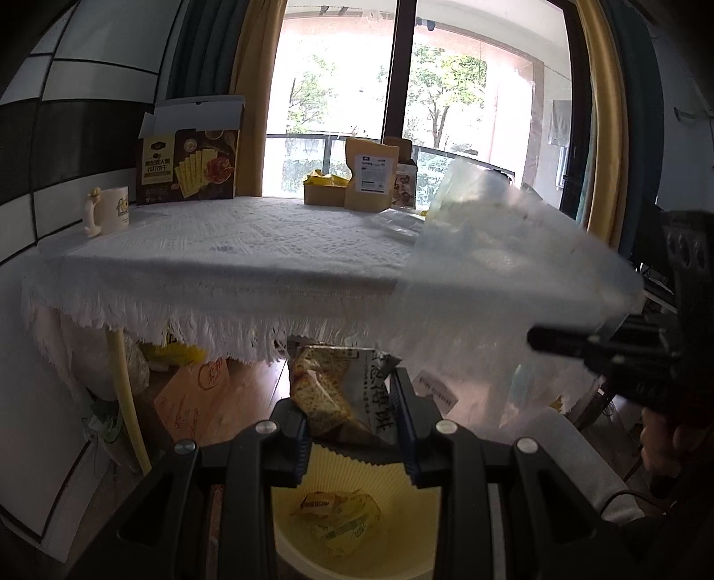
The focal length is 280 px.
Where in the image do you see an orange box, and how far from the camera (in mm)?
[192, 393], 722 mm

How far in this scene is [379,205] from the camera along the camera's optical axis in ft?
2.163

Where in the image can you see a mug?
[107, 214]

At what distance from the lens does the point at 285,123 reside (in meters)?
2.063

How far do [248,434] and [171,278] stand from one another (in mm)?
269

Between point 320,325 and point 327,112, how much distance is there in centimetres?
246.7

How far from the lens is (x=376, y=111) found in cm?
200.5

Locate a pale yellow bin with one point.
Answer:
(357,473)

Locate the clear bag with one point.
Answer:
(504, 268)

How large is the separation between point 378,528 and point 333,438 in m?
0.324

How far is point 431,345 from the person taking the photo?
0.300 m

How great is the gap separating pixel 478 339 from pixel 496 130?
2.759 meters

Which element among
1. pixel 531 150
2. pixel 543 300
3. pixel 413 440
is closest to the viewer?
pixel 413 440

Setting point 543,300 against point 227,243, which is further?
point 227,243

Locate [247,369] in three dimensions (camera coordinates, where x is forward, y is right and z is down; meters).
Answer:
(1.123, -0.464, 0.286)

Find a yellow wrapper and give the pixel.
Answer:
[339, 518]

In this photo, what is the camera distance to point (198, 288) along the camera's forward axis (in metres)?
0.269

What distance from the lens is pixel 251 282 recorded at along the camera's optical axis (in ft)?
0.881

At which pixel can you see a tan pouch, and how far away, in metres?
[371, 174], 0.625 metres

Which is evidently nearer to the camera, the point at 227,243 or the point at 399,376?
the point at 399,376

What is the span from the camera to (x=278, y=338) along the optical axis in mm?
299

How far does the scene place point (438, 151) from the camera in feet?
6.930

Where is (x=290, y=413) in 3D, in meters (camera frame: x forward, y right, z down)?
(0.087, -0.021, 0.037)
